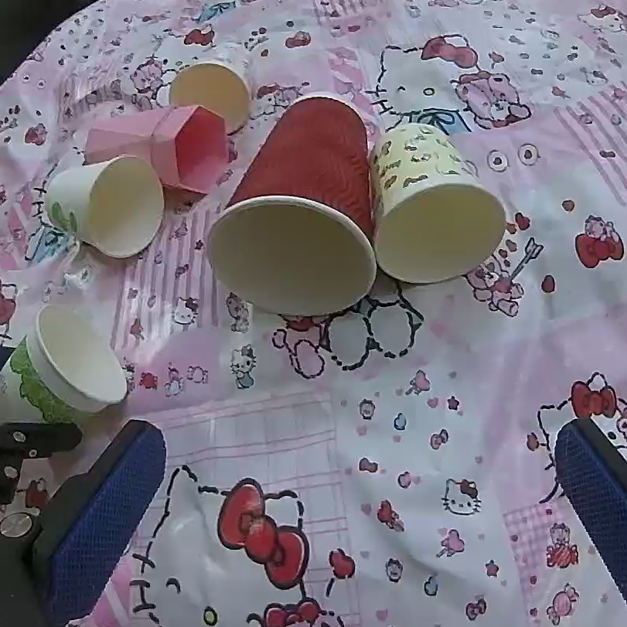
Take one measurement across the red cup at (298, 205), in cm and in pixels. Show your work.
Physical size ~ 7.2 cm
Opposite edges: (225, 210), (371, 201)
Size in the image = sqrt((371 - 225)**2 + (210 - 201)**2) = 146 px
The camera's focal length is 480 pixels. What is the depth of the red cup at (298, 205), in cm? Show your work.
Depth = focal length * physical size / size in the image = 480 * 7.2 / 146 = 23.7 cm
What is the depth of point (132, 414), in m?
0.26
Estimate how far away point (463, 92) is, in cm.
32.8
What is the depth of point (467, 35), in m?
0.36
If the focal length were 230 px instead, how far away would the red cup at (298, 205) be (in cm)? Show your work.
Depth = focal length * physical size / size in the image = 230 * 7.2 / 146 = 11.3 cm
